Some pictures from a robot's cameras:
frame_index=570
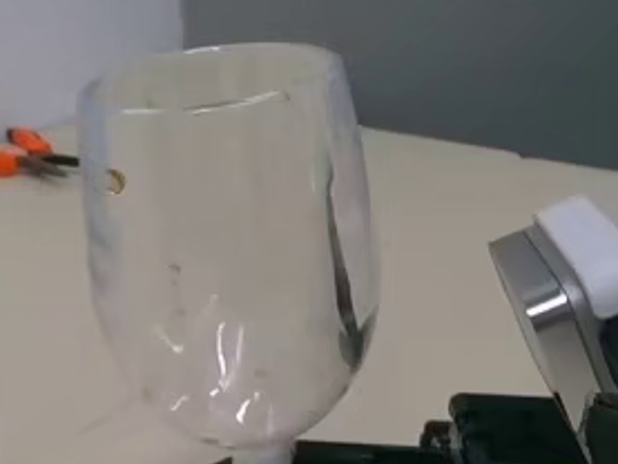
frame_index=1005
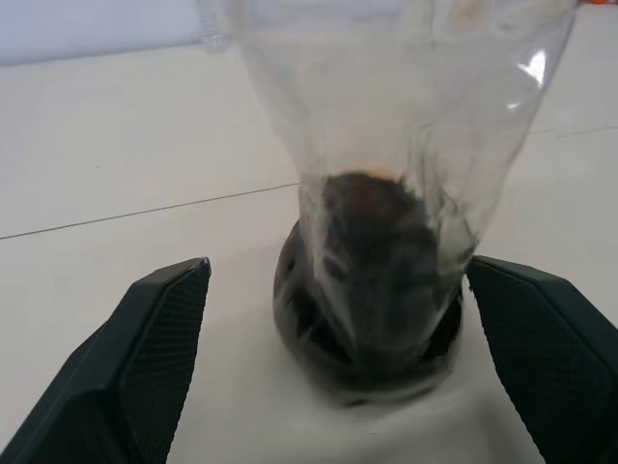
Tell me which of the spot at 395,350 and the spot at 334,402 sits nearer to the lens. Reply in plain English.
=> I'd say the spot at 395,350.
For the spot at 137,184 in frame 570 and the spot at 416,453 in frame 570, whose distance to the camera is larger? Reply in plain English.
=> That would be the spot at 416,453 in frame 570.
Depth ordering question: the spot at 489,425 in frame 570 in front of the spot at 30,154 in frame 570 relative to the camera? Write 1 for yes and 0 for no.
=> 1
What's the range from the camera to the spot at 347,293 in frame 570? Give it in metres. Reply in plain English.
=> The spot at 347,293 in frame 570 sits about 0.204m away.
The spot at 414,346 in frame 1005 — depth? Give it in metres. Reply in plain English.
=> Roughly 0.081m from the viewpoint.
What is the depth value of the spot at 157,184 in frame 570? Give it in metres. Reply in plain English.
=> About 0.183m.
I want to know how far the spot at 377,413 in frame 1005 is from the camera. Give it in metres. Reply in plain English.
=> 0.102m, roughly.
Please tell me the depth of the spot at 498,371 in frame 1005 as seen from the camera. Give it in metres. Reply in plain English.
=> That's 0.084m.
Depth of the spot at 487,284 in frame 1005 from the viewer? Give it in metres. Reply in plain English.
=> Around 0.089m.
